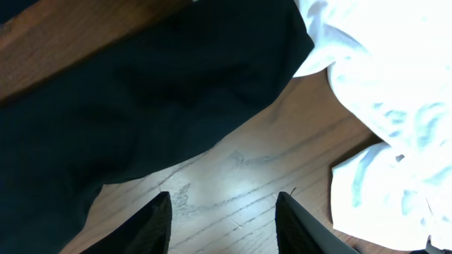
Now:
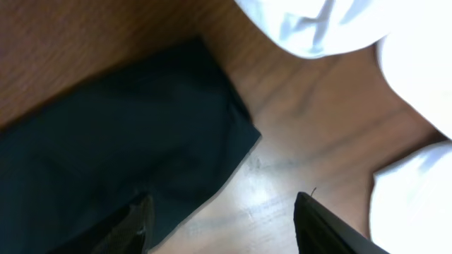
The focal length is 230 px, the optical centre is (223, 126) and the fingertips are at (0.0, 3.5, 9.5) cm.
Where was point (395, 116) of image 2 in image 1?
[344, 122]
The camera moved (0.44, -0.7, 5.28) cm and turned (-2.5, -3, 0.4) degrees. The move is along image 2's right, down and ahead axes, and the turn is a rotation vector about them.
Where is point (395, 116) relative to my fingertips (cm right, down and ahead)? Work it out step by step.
Same point in image 1: (344, 122)
Lens distortion: small
Corrected for the turn = (344, 122) rotated by (2.5, 3, -0.4) degrees = (360, 111)
Disparity in x = 360 - 395 = -35 px
Pixels from centre = 360 - 223 = 137 px
Depth = (focal length * move right - pixels from centre * move ahead) / disparity = (230 * 0.44 - 137 * 5.28) / (-35) = (101.2 - 723.36) / (-35) = -622.16 / (-35) = 17.8 cm
Right of the camera = (x - centre x) * depth / focal length = (395 - 223) * 17.8 / 230 = 13.3 cm
Down from the camera = (y - centre y) * depth / focal length = (116 - 126) * 17.8 / 230 = -0.8 cm
From the fingertips = (right, down, depth) - fingertips = (13.3, -0.8, 17.8) - (0.0, 3.5, 9.5) = (13.3, -4.3, 8.3) cm
Between the fingers? no
